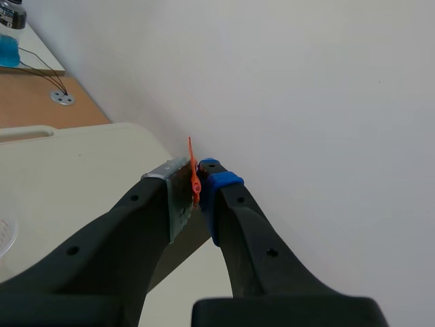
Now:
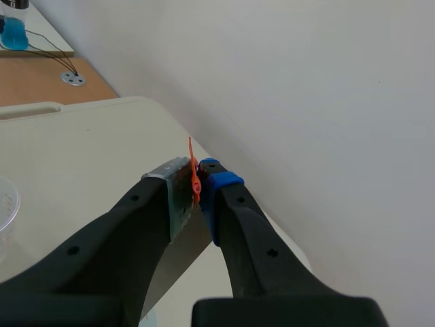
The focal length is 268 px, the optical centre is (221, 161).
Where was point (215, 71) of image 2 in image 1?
[203, 103]
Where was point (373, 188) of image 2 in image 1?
[342, 220]
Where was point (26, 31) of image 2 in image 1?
[19, 49]
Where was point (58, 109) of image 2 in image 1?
[51, 133]
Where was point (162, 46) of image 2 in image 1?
[153, 75]
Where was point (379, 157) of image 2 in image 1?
[348, 192]
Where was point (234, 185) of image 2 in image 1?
on the gripper
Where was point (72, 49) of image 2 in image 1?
[63, 68]
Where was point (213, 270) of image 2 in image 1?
[192, 295]
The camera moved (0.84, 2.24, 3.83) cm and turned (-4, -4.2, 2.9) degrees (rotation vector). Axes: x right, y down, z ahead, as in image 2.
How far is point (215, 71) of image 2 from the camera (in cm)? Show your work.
In image 1: (203, 103)
Lens distortion: small
Without the rotation = (203, 103) rotated by (4, 4.2, -2.9) degrees = (219, 84)
Parallax in y = 84 - 71 = 13 px
Pixels from centre = 84 - 161 = -77 px
Depth = (focal length * move down - pixels from centre * move ahead) / parallax = (268 * 2.24 - (-77) * 3.83) / 13 = (600.32 - (-294.91)) / 13 = 895.23 / 13 = 68.9 cm
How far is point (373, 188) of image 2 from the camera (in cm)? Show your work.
In image 1: (342, 220)
Lens distortion: small
Without the rotation = (342, 220) rotated by (4, 4.2, -2.9) degrees = (367, 196)
Parallax in y = 196 - 188 = 8 px, too small to triangulate
Depth ~ 57.0 cm
